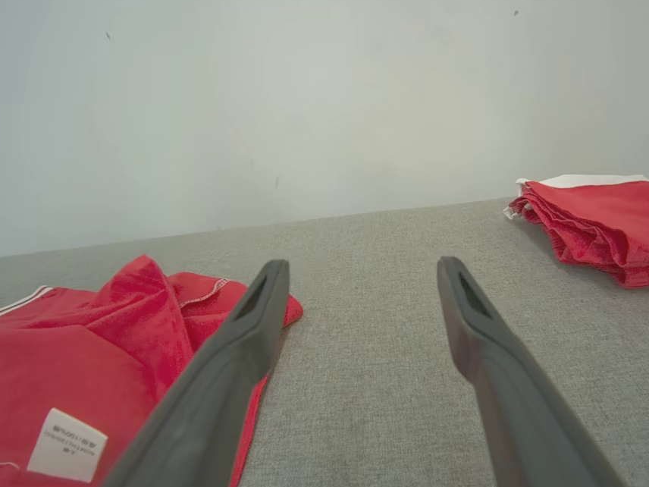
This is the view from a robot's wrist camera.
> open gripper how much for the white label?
~26 millimeters
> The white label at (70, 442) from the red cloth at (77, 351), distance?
~58 millimeters
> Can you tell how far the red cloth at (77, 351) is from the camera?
~190 millimeters
